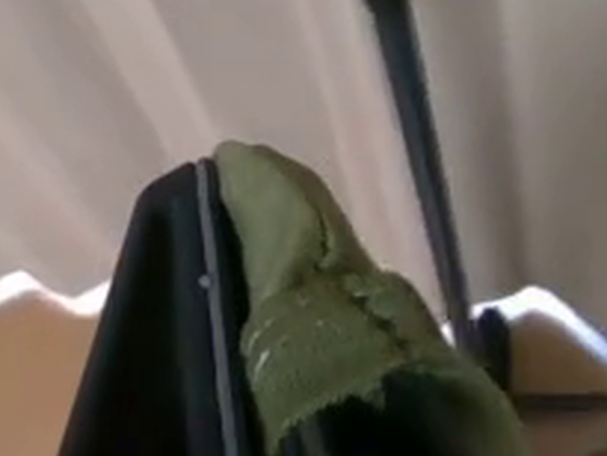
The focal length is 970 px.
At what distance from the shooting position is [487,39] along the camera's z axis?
886 millimetres

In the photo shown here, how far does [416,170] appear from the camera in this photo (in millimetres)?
692

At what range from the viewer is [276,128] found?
102.9 centimetres

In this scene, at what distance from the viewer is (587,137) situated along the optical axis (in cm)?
94.8

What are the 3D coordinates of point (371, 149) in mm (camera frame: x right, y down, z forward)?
(67, -83, 1023)

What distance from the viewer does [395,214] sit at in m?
1.108

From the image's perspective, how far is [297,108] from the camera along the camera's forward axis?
101.0 centimetres

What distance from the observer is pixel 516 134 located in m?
0.989

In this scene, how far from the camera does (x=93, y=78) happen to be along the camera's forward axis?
3.209 feet

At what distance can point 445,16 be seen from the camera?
859 millimetres
